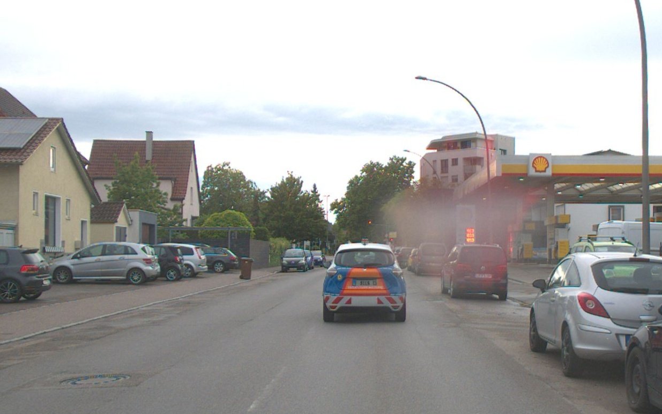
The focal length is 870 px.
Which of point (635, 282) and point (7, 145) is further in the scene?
point (7, 145)

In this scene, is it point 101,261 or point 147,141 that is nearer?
point 101,261

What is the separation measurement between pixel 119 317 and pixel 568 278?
40.4ft

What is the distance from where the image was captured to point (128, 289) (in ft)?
103

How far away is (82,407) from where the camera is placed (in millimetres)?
8550

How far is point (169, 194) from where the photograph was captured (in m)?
64.5

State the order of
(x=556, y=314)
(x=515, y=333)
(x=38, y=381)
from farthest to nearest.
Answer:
(x=515, y=333), (x=556, y=314), (x=38, y=381)

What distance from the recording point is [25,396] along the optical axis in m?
9.36

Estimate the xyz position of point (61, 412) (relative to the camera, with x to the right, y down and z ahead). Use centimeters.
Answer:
(-257, 187, 843)

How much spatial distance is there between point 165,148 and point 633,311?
237 ft

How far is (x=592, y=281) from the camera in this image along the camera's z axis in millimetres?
10061

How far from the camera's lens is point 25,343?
15113 millimetres

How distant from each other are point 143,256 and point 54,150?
22.5ft

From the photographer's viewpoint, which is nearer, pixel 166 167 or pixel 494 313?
pixel 494 313

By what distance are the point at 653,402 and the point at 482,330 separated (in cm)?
790

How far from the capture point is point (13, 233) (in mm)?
33480

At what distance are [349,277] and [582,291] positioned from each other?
7.27 meters

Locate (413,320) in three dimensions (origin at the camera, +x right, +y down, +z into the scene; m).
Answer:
(1.70, 2.24, 17.71)

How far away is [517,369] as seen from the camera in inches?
411

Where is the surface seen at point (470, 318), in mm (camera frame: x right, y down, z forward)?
(2982, 2275, 18218)

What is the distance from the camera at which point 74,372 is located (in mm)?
11201

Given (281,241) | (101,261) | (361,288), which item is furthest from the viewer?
(281,241)

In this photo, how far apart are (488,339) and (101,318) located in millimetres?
9991
